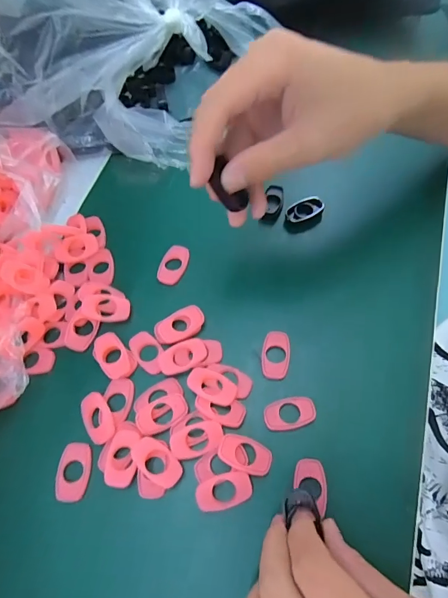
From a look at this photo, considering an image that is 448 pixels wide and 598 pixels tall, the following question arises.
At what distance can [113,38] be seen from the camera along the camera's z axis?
1.042 feet

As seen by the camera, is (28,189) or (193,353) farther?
(28,189)

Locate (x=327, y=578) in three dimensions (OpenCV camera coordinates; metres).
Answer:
(0.041, 0.111, 0.140)

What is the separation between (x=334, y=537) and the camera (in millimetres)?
173

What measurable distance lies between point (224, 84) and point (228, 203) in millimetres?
58

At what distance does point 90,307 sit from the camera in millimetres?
272

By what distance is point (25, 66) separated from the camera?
0.307 metres

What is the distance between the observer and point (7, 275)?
0.276m

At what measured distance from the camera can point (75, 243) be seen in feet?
0.998

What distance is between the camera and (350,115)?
204mm

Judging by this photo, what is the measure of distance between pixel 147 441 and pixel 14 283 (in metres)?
0.149

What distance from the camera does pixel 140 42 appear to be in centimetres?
32.9

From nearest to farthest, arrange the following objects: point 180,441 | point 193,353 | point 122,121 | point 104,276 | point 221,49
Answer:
point 180,441 → point 193,353 → point 104,276 → point 122,121 → point 221,49

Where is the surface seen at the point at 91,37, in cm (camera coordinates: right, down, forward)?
(-10.0, -19.6, 31.0)

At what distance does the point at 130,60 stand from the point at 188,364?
0.847ft

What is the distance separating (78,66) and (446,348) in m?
0.423

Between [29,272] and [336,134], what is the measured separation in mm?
224

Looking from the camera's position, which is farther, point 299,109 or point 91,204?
point 91,204

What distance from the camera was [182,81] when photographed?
1.363ft

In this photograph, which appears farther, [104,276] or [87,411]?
[104,276]

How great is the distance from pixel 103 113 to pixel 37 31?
66 millimetres

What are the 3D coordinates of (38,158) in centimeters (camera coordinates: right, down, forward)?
(-15.1, -11.3, 33.0)

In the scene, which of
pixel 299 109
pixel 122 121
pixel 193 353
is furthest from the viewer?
pixel 122 121
